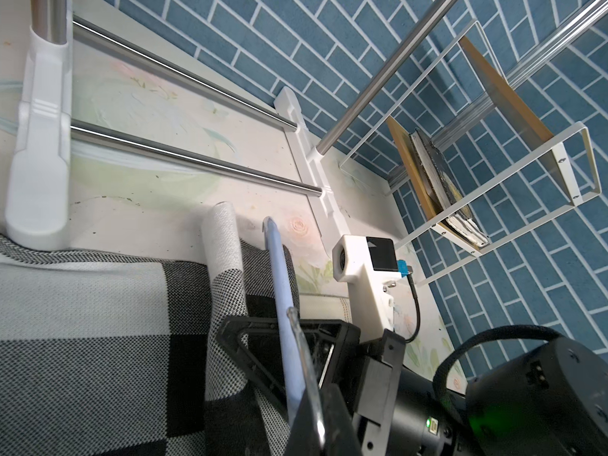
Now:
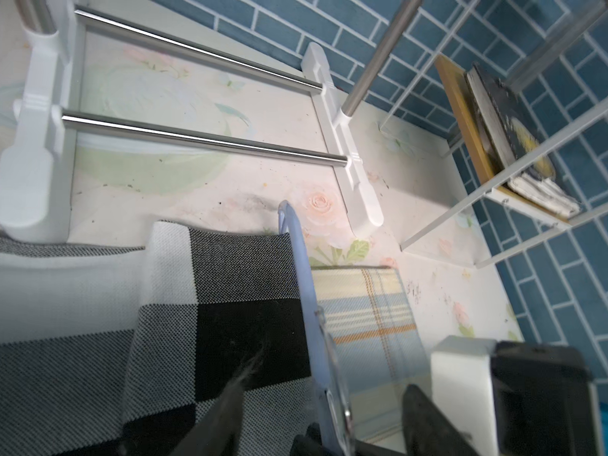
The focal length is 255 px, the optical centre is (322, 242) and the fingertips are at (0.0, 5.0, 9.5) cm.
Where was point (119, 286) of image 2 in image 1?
[128, 291]
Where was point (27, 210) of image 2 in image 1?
[46, 218]
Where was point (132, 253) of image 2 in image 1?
[146, 265]
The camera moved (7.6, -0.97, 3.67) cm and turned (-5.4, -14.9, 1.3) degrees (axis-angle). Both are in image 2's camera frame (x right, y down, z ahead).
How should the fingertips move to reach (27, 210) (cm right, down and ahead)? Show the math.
Same point in image 1: (46, 218)
Lens distortion: small
Without the rotation = (46, 218) rotated by (5.4, 14.9, -1.3) degrees = (158, 205)
Shift in x = 158 − 27 = 131 px
Pixels from centre = 158 − 322 = -164 px
Depth = (focal length × move right − pixels from centre × move ahead) ÷ shift = (255 × 7.6 − (-164) × 3.67) ÷ 131 = (1938 − (-601.88)) ÷ 131 = 2539.88 ÷ 131 = 19.4 cm
Right of the camera = (x − centre x) × depth ÷ focal length = (27 − 322) × 19.4 ÷ 255 = -22.4 cm
Down from the camera = (y − centre y) × depth ÷ focal length = (210 − 242) × 19.4 ÷ 255 = -2.4 cm
Offset = (right, down, depth) − fingertips = (-22.4, -2.4, 19.4) − (0.0, 5.0, 9.5) = (-22.4, -7.4, 9.9) cm
Between the fingers? no
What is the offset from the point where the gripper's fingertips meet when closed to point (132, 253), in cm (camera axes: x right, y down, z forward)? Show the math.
Same point in image 1: (146, 265)
Lens distortion: small
Without the rotation = (146, 265) rotated by (5.4, 14.9, -1.3) degrees = (231, 242)
Shift in x = 231 − 132 = 99 px
Pixels from centre = 231 − 322 = -91 px
Depth = (focal length × move right − pixels from centre × move ahead) ÷ shift = (255 × 7.6 − (-91) × 3.67) ÷ 99 = (1938 − (-333.97)) ÷ 99 = 2271.97 ÷ 99 = 22.9 cm
Right of the camera ≈ -17.0 cm
Down from the camera ≈ 0.8 cm
Offset = (right, down, depth) − fingertips = (-17.0, 0.8, 22.9) − (0.0, 5.0, 9.5) = (-17.0, -4.2, 13.4) cm
Between the fingers? no
